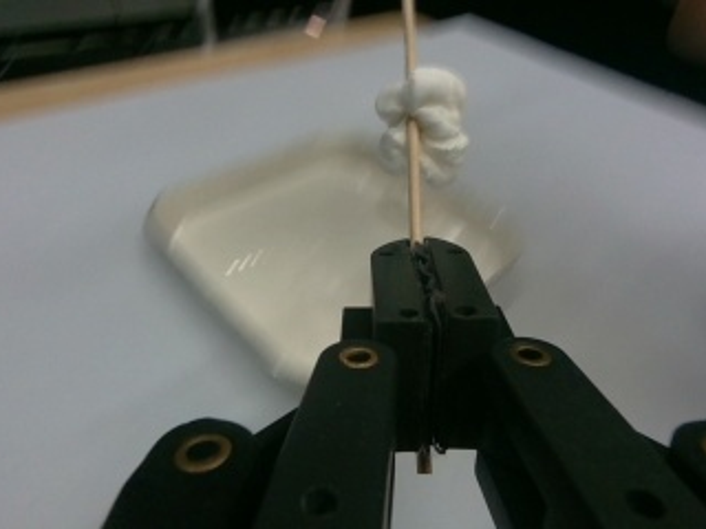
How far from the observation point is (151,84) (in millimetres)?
417

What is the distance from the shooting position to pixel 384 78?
0.424 meters

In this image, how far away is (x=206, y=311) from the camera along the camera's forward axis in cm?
21.9

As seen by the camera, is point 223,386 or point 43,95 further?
point 43,95

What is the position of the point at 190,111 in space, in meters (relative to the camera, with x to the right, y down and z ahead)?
(-0.118, -0.112, 0.352)

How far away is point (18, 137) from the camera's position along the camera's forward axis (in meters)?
0.308

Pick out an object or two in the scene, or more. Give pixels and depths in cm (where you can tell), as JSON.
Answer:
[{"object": "thin wooden skewer", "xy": [411, 166]}, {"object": "shallow white tray", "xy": [268, 245], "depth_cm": 25.1}]

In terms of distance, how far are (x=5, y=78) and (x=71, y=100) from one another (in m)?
1.544

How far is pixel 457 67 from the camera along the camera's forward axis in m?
0.459

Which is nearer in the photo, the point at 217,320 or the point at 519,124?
the point at 217,320

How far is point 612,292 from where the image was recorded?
0.819ft

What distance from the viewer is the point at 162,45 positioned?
1856 mm

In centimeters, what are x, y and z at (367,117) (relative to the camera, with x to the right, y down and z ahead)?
(1.1, -11.2, 36.6)

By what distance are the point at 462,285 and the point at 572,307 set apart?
179mm

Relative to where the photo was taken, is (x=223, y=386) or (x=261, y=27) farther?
(x=261, y=27)

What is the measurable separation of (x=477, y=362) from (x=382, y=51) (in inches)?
17.90

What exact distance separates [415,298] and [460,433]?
24mm

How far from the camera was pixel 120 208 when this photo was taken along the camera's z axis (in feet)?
0.875
